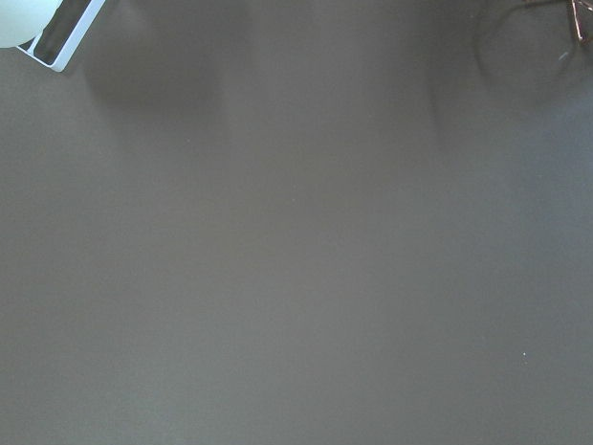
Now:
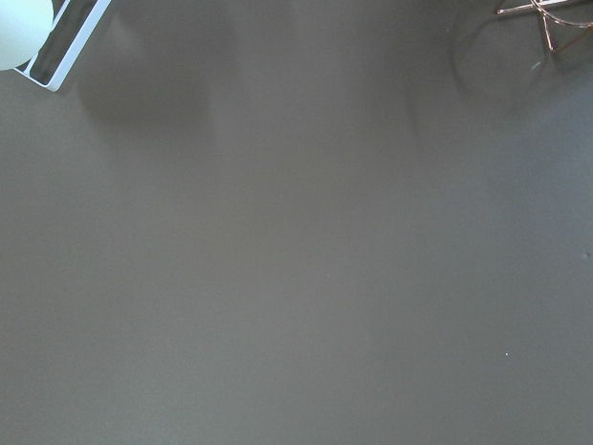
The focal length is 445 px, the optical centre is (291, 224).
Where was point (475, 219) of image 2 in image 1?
[495, 215]
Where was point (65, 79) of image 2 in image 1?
[71, 60]
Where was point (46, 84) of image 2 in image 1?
[50, 64]
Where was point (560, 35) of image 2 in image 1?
[590, 25]
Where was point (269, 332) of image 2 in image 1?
[278, 327]
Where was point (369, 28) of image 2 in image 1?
[390, 12]
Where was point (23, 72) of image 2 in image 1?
[26, 51]
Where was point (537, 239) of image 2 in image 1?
[558, 237]
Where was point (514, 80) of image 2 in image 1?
[540, 71]
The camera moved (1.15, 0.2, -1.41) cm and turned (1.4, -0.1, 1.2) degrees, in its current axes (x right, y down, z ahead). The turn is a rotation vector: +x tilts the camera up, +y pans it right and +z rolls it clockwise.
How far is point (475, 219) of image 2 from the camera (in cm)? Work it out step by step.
In image 1: (495, 215)
Lens distortion: small
With the camera's turn undone = (495, 215) rotated by (-1.4, 0.1, -1.2) degrees = (496, 222)
Shift in x = 496 - 475 = 21 px
Pixels from centre = 496 - 291 = 205 px
Depth = (focal length · move right - pixels from centre · move ahead) / shift = (445 · 1.15 - 205 · (-1.41)) / 21 = (511.75 - (-289.05)) / 21 = 800.8 / 21 = 38.1 cm
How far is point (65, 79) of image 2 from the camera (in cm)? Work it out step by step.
In image 1: (71, 60)
Lens distortion: small
With the camera's turn undone = (71, 60) rotated by (-1.4, 0.1, -1.2) degrees = (71, 77)
Shift in x = 71 - 65 = 6 px, too small to triangulate
Estimated depth ≈ 40.2 cm
